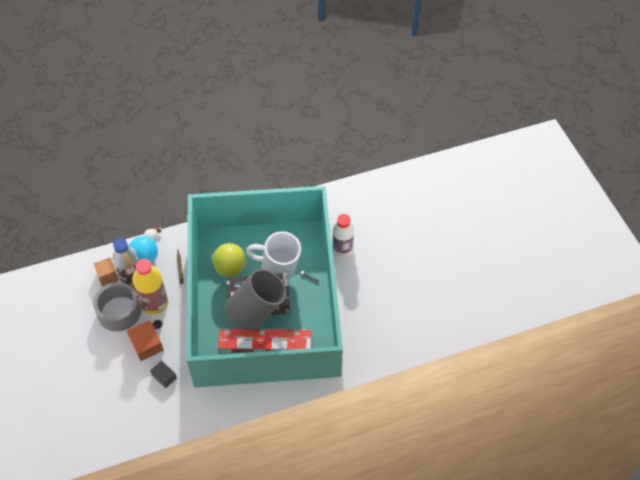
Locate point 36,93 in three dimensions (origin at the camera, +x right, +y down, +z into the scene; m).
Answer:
(-1.067, -0.552, 3.294)

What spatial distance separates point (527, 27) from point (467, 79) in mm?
392

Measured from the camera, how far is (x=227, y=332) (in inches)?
70.71

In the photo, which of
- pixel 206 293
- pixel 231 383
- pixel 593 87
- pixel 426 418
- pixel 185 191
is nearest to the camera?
pixel 426 418

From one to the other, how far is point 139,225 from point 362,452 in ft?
5.498

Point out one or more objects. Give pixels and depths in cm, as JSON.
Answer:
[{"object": "box", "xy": [262, 340], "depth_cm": 178.6}]

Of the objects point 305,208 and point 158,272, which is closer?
point 158,272

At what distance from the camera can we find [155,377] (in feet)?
5.805

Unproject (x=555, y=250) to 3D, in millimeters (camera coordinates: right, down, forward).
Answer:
(527, 23, 1957)

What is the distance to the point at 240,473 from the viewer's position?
1.359 m

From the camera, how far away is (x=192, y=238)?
6.068 feet

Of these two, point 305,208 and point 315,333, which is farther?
point 305,208

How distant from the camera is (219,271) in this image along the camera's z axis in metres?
1.849

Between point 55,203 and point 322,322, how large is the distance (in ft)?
4.921

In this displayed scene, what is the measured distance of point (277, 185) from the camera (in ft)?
9.993

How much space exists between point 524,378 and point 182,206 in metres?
1.775

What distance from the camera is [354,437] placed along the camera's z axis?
1.403 metres

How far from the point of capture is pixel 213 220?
6.455ft
